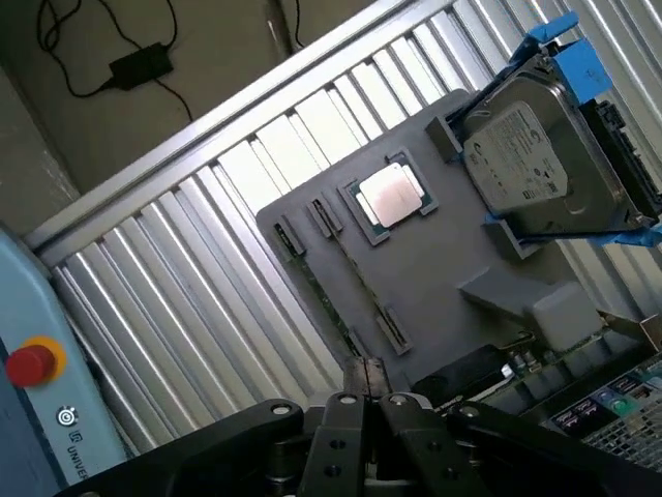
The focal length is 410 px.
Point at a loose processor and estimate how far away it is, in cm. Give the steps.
Location: (390, 196)
Edge pixels: (364, 211), (416, 180)
Size in the image = sqrt((416 - 364)^2 + (211 - 180)^2) = 61 px
Actual size ≈ 4.8 cm
Depth = focal length * actual size / size in the image = 410 * 4.8 / 61 = 32.3 cm
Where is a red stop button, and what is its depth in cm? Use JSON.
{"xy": [32, 363], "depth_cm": 29.6}
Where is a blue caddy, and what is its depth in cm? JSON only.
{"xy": [583, 72], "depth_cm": 18.5}
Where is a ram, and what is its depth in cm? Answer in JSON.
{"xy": [329, 300], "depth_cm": 34.1}
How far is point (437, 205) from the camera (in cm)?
33.0
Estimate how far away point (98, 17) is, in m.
1.141
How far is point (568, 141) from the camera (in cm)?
20.4
